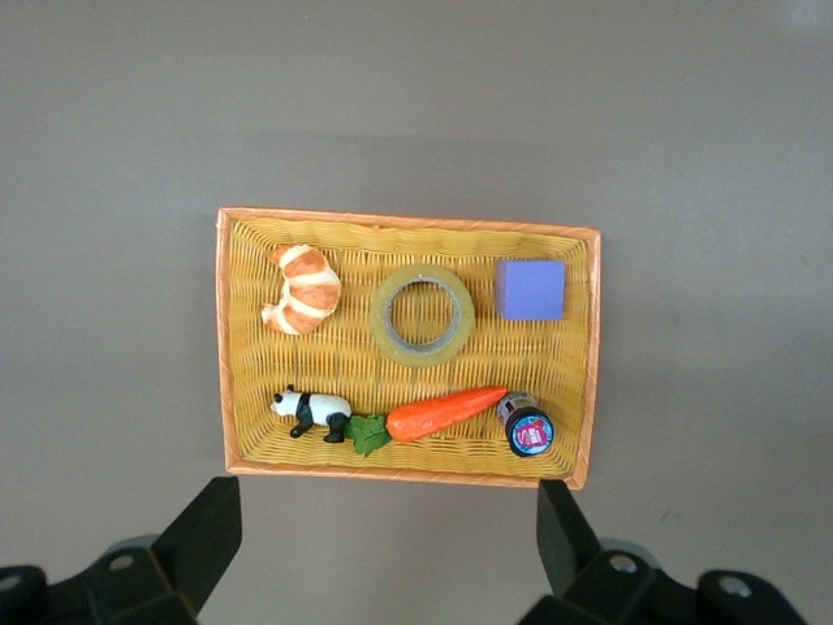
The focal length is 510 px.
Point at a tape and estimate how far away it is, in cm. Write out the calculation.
Pixel: (411, 354)
Edge pixels: (370, 315), (473, 315)
Apparent span = 473 - 370 = 103 px
True span ≈ 10.9 cm
Distance = focal length × true span / apparent span = 510 × 10.9 / 103 = 54.0 cm
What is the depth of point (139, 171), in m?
0.57
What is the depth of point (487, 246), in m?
0.55
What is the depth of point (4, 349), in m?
0.59
